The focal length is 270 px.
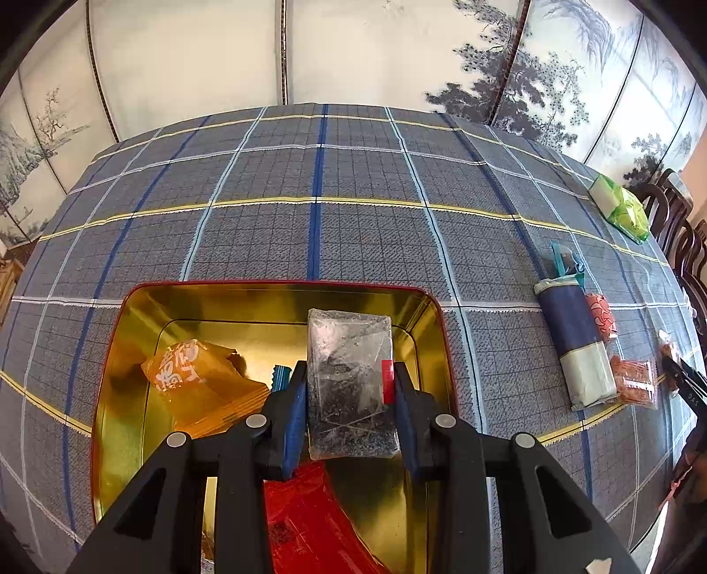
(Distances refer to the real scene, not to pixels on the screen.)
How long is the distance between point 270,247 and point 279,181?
91 millimetres

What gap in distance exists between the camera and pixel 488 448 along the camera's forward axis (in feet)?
0.214

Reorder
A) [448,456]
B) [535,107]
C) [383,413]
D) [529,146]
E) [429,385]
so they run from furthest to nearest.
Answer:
[535,107] → [529,146] → [429,385] → [383,413] → [448,456]

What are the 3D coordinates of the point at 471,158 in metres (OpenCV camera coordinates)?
(0.167, -0.198, 0.314)

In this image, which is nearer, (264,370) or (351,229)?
(264,370)

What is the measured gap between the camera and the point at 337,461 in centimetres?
13.2

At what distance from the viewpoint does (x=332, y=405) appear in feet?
0.317

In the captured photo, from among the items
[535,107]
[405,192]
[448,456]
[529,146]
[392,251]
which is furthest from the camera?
[535,107]

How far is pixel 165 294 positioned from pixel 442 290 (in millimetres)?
186

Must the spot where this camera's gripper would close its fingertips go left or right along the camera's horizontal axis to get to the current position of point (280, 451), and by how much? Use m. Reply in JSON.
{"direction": "left", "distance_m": 0.019}

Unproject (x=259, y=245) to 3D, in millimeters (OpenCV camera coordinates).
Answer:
(-73, -43, 204)

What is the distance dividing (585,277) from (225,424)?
353 millimetres

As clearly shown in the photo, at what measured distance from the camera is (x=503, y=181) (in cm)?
29.1

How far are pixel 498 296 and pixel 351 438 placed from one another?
6.59 inches

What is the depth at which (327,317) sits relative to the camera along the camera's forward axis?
0.110m

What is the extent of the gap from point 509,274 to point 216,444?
240mm

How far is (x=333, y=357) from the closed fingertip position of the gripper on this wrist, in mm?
32

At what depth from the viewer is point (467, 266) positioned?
0.688 feet

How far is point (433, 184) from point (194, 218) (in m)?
0.246

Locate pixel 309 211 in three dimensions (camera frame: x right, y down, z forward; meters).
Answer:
(-0.037, -0.078, 0.227)

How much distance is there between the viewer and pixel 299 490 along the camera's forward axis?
11.2 cm

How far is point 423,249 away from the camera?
213 millimetres

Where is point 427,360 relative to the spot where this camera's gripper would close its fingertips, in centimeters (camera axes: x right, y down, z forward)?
(4.1, -0.2, 1.0)

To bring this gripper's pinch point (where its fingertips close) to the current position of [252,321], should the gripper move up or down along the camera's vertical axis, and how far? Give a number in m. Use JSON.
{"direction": "up", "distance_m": 0.021}

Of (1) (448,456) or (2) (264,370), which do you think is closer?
(1) (448,456)

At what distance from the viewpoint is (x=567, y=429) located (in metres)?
0.142

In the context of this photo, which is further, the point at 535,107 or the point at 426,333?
the point at 535,107
